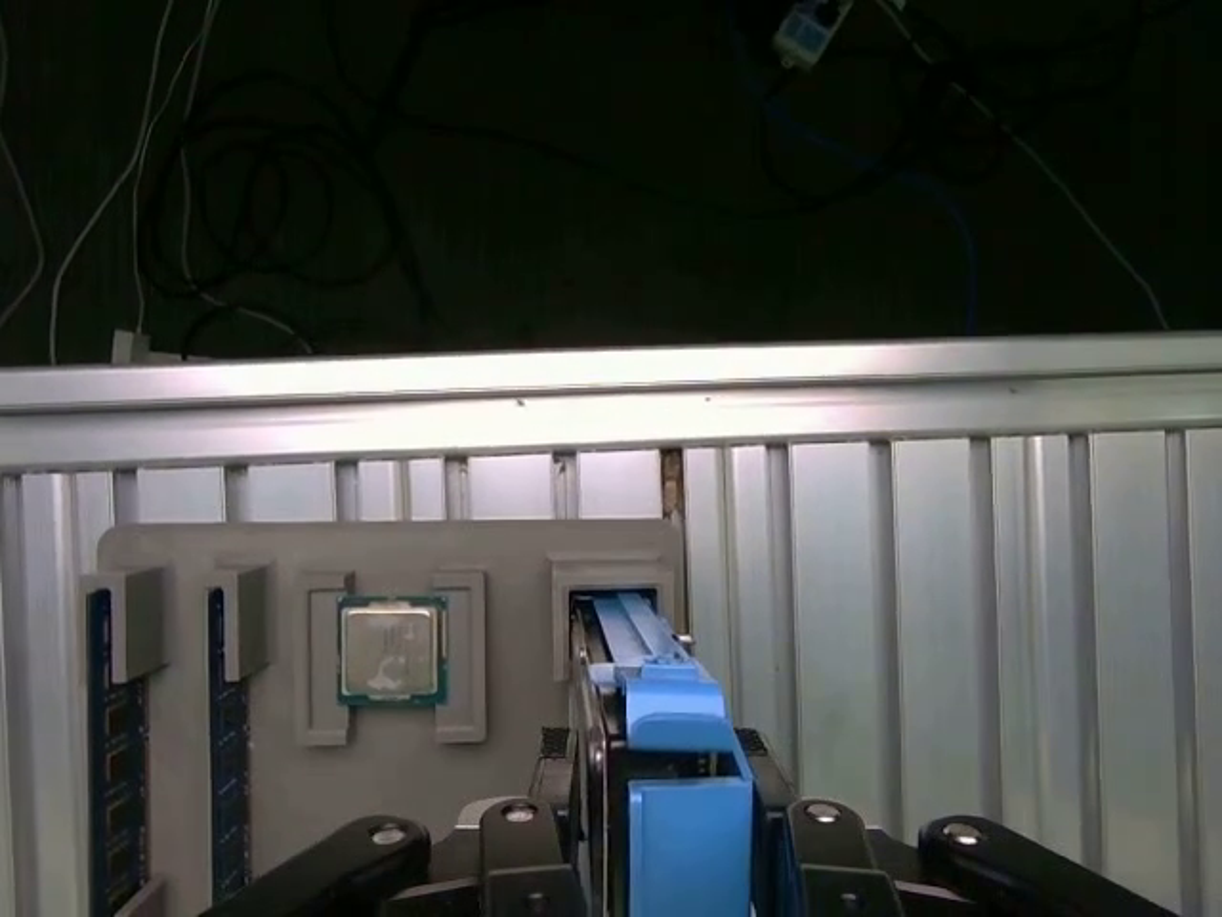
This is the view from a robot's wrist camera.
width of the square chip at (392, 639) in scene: 3.5 centimetres.
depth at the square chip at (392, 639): 25.4 centimetres.
